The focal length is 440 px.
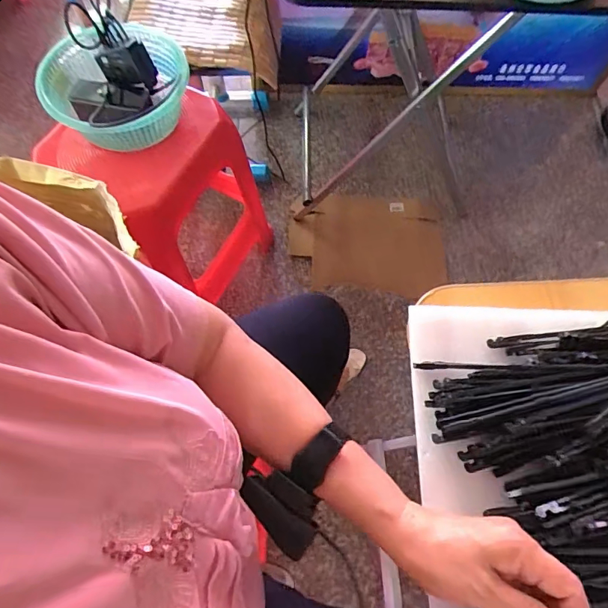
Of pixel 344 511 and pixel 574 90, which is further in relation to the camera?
pixel 574 90

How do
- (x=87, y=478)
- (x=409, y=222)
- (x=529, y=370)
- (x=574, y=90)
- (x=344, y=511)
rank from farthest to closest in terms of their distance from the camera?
(x=574, y=90), (x=409, y=222), (x=529, y=370), (x=344, y=511), (x=87, y=478)

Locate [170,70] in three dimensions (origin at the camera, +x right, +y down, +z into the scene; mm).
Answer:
(-245, -429, 814)

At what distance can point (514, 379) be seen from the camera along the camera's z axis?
1.242 feet

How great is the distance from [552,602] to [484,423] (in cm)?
12.1

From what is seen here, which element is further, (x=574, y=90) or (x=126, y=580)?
(x=574, y=90)

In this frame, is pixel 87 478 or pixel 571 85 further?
pixel 571 85

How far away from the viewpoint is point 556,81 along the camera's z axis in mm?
1488

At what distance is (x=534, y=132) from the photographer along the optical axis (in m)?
1.518

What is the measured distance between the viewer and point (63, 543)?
0.196m

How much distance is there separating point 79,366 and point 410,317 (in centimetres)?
28.5

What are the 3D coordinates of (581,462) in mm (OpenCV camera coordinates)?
(210, 120, 336)

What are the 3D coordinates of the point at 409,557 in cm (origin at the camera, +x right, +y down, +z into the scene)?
(7.3, 17.5, 30.7)

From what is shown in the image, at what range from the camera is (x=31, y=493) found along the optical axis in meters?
0.191

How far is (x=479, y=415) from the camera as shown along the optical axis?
360 millimetres

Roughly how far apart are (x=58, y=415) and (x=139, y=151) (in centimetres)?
70.2

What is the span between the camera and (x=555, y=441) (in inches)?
13.49

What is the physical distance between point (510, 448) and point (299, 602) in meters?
0.340

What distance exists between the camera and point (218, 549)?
0.262m

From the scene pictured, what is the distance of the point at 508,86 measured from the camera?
4.901 ft

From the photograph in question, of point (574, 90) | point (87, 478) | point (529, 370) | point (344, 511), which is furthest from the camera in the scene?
point (574, 90)

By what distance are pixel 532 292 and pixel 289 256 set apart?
2.947 ft

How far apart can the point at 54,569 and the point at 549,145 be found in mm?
1769
